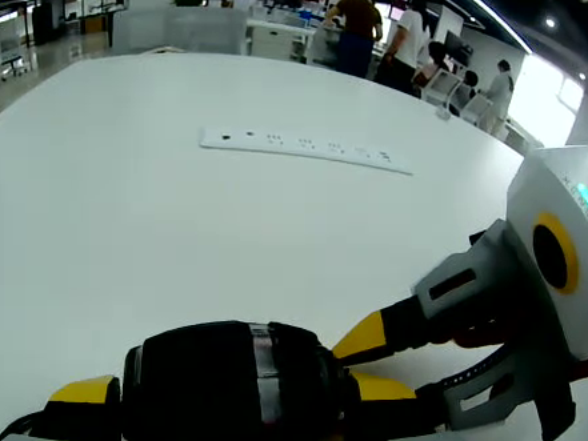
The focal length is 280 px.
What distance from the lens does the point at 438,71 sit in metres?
2.521

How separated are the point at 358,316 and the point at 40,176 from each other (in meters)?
0.343

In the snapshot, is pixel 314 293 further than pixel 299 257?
No

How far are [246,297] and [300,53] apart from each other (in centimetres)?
342.7

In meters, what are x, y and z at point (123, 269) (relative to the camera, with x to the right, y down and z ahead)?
(-0.120, 0.034, 0.172)

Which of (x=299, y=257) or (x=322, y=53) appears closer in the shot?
(x=299, y=257)

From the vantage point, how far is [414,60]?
2.379m

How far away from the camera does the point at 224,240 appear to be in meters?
0.216

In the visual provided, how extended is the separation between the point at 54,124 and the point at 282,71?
1.848 feet

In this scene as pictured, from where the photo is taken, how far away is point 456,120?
36.94 inches

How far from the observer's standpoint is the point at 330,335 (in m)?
0.180

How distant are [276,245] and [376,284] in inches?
3.51

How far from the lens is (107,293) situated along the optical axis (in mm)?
155

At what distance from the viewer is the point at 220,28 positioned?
781mm

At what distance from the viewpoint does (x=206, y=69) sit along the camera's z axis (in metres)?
0.572

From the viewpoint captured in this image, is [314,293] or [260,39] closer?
[314,293]

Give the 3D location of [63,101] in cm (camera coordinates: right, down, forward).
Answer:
(-40.4, -23.2, 35.6)

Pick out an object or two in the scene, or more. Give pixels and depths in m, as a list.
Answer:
- black tape measure (232, 396): 0.062 m
